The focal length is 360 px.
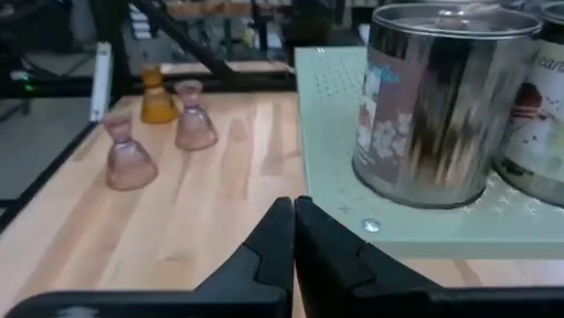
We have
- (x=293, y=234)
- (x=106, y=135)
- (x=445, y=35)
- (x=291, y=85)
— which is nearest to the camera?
(x=293, y=234)

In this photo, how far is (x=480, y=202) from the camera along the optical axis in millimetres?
195

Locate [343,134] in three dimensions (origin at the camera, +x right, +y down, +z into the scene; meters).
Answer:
(0.044, -0.018, 0.259)

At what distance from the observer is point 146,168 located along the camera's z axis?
1.516ft

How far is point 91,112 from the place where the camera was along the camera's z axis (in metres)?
0.691

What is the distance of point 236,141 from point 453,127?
0.412m

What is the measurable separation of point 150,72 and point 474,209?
0.542m

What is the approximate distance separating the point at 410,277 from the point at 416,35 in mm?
122

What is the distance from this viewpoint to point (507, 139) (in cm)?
20.7

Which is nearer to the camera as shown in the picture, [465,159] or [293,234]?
[293,234]

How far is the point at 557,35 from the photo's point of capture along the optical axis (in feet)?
0.559

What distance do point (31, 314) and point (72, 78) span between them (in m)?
0.815

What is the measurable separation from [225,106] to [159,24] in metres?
0.203

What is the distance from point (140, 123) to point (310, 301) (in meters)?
0.586

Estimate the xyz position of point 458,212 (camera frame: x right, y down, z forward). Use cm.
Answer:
(9.0, 2.7, 18.8)

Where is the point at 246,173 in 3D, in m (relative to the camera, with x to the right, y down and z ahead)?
(-0.048, 0.020, 0.481)

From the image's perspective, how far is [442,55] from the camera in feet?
0.502

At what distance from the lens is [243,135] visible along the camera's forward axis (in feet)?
1.864

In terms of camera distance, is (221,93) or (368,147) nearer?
(368,147)

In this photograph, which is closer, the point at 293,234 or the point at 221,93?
the point at 293,234

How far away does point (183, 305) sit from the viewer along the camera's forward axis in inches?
1.32

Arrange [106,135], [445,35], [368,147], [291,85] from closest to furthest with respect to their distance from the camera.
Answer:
[445,35] < [368,147] < [106,135] < [291,85]

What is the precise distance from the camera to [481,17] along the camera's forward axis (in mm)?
180
